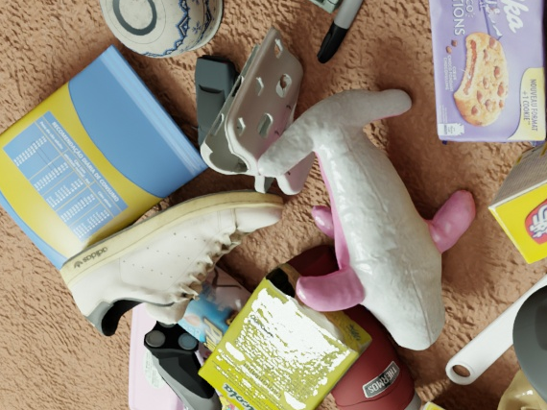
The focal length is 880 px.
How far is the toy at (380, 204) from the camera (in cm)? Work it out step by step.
Edge pixels: (401, 89), (401, 347)
Real size parallel to the image plane: about 24.4 cm
Size in the image = 347 - 89 = 258 px
Depth = focal length * real size / size in the image = 880 * 24.4 / 258 = 83.2 cm
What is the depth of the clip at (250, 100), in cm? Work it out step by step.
Edge pixels: (270, 28), (270, 186)
Real size parallel to the image plane: about 14.6 cm
Size in the image = 186 - 28 = 158 px
Depth = focal length * real size / size in the image = 880 * 14.6 / 158 = 81.3 cm
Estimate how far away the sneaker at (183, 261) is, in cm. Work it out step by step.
Edge pixels: (77, 307), (283, 204)
Real size parallel to the image plane: about 23.3 cm
Size in the image = sqrt((283 - 77)^2 + (307 - 204)^2) = 230 px
Depth = focal length * real size / size in the image = 880 * 23.3 / 230 = 89.1 cm
